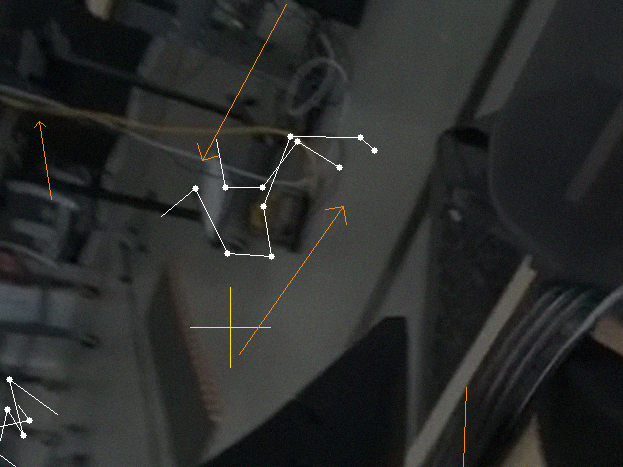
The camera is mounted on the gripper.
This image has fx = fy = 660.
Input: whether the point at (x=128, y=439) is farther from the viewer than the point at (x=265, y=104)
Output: yes
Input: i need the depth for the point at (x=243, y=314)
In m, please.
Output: about 2.85 meters
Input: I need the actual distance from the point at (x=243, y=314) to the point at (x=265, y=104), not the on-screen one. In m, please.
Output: about 0.90 meters
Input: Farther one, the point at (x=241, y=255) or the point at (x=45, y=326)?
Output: the point at (x=45, y=326)
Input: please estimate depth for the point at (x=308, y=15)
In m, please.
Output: about 2.61 meters
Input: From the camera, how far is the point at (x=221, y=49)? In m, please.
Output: about 2.65 meters
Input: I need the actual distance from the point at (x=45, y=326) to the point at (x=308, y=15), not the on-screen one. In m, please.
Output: about 3.49 meters
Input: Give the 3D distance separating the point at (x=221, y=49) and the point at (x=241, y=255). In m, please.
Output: about 0.90 meters
